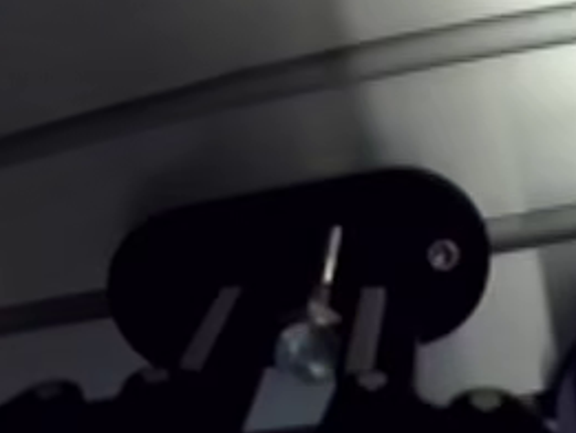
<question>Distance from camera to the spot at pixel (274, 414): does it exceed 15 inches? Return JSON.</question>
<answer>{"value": false}</answer>
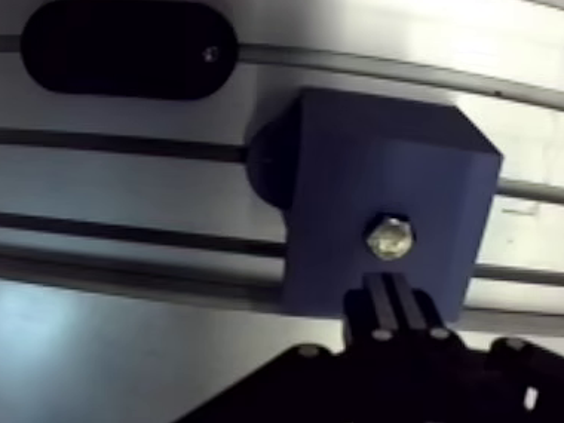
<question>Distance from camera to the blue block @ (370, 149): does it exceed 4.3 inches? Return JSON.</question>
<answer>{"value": true}</answer>
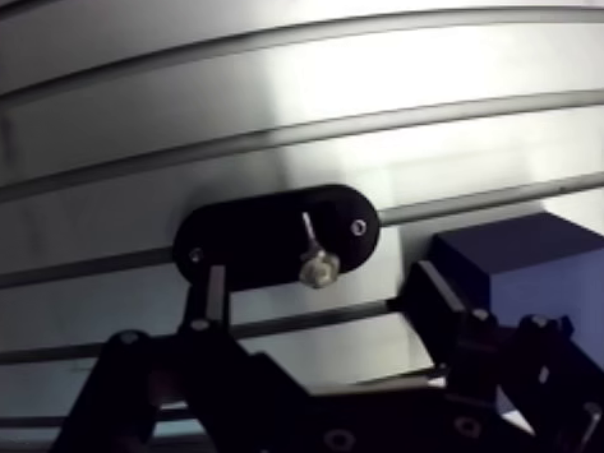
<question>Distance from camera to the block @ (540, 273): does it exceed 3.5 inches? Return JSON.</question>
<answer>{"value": true}</answer>
